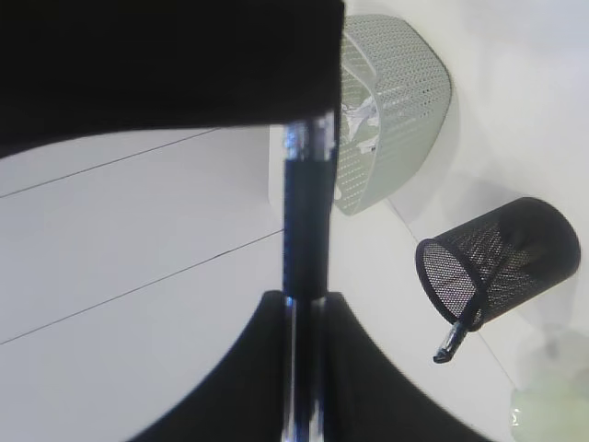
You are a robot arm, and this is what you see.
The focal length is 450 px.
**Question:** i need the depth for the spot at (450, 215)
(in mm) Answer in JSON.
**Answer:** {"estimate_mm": 507}

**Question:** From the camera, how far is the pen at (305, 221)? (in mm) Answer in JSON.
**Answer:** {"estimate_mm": 93}

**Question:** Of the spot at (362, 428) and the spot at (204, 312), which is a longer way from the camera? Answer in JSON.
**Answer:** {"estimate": "spot at (204, 312)"}

